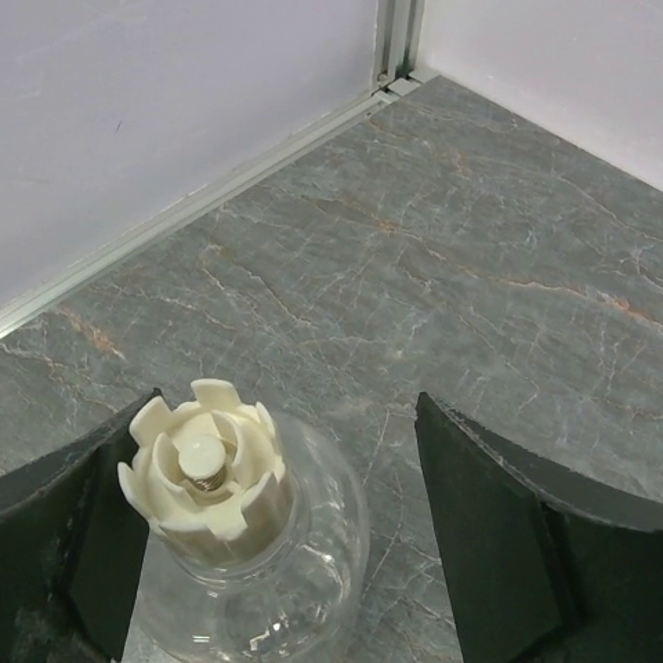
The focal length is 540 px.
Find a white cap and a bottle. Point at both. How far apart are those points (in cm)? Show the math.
White cap: at (207, 477), depth: about 10.9 cm
Bottle: at (250, 500), depth: about 10.8 cm
Offset across the image: about 1.0 cm
Depth offset = 10.9 - 10.8 = 0.1 cm
Distance = sqrt(offset across the image^2 + depth offset^2) = sqrt(1.0^2 + 0.1^2) = 1.0 cm
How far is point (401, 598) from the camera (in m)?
0.25
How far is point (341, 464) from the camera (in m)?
0.29
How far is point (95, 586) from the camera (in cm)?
9.7
